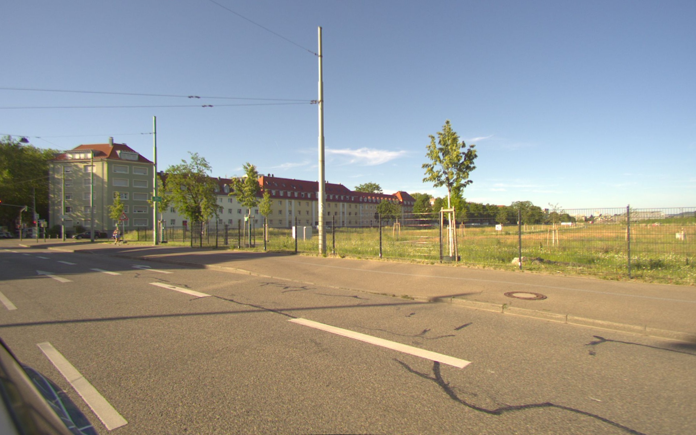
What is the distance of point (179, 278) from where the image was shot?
11.1 m

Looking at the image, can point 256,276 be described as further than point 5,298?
Yes

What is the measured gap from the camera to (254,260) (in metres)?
15.6

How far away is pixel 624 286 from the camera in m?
8.10

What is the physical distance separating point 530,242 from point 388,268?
29980 millimetres

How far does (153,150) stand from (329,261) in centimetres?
2197

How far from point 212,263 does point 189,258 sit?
3.41 metres

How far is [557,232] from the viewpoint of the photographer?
31432 millimetres

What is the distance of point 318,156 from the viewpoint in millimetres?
16286

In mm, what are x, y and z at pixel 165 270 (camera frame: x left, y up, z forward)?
(6694, -2016, 13675)

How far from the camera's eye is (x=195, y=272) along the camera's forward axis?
12943 mm

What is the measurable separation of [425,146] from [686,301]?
932 centimetres

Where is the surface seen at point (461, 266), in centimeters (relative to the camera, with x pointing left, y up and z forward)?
(-381, -158, 1163)

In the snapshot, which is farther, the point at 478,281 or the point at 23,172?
the point at 23,172

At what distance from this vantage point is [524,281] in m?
8.99

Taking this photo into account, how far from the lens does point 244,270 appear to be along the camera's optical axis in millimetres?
12487

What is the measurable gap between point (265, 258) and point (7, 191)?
274 feet

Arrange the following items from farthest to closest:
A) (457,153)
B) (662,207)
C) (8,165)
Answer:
1. (8,165)
2. (457,153)
3. (662,207)

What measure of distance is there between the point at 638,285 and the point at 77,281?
14.6 m

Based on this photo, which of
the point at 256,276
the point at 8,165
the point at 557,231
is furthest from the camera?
the point at 8,165

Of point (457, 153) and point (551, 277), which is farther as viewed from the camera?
point (457, 153)

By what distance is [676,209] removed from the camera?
26.9 ft

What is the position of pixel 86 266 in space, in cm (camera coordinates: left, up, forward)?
(1095, -211, 1547)
